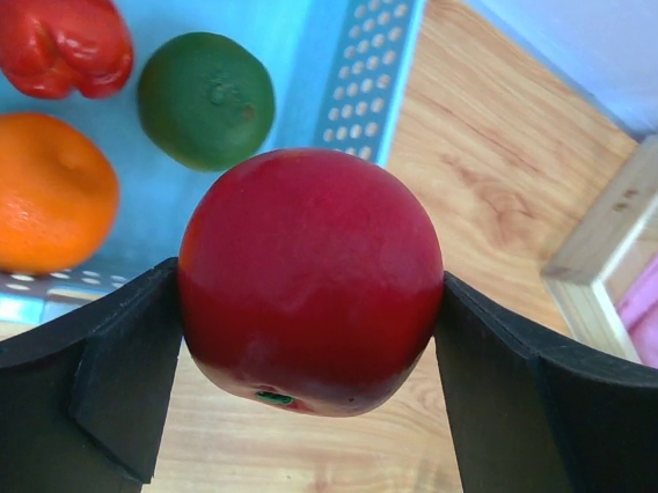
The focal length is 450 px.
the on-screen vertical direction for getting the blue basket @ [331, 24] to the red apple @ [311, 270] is down
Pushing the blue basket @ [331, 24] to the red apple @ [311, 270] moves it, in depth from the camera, closer
